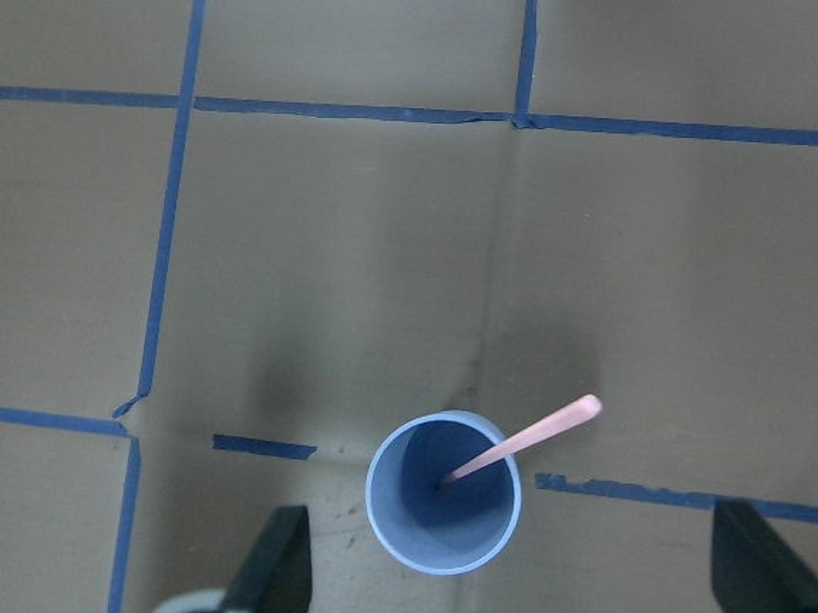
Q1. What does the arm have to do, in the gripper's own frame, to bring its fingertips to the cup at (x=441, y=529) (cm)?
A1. left by 2.3, down by 10.8, forward by 21.7

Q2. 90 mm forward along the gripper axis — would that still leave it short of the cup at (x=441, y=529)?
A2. yep

